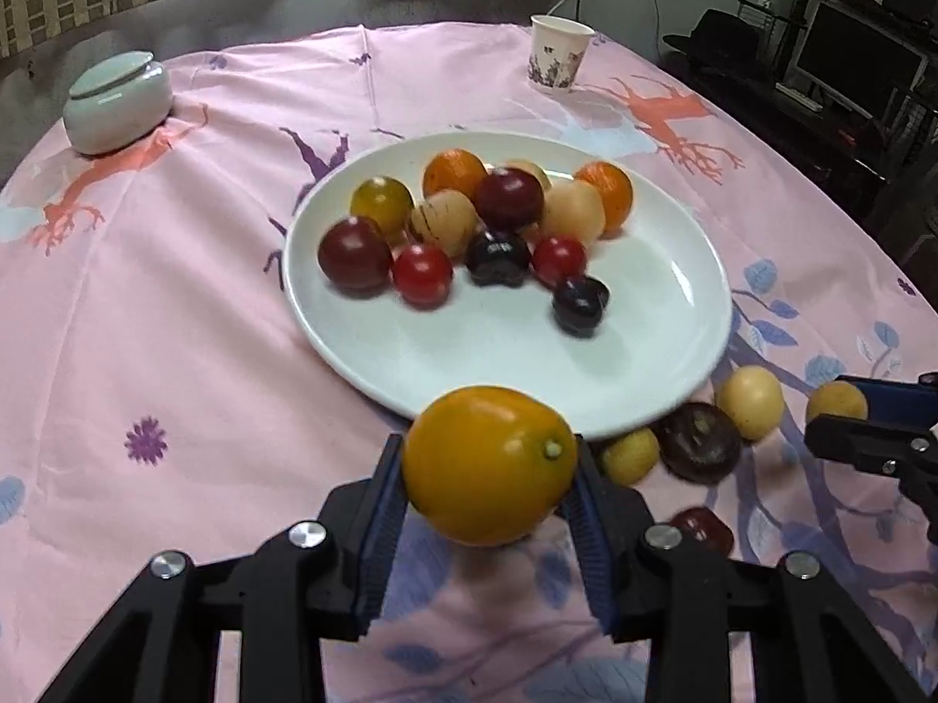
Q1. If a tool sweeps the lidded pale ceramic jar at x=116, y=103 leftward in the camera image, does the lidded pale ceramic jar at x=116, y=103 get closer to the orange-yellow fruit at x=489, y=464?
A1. No.

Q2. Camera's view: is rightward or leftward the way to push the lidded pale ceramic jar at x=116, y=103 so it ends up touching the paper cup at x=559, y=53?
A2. Rightward.

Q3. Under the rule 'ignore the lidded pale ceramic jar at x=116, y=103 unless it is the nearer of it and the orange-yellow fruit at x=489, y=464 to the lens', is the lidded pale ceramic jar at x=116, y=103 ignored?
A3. Yes.

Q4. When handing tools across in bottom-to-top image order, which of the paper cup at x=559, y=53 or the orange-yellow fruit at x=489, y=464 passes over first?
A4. The orange-yellow fruit.

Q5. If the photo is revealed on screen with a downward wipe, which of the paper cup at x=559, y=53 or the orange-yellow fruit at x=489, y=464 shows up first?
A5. The paper cup.

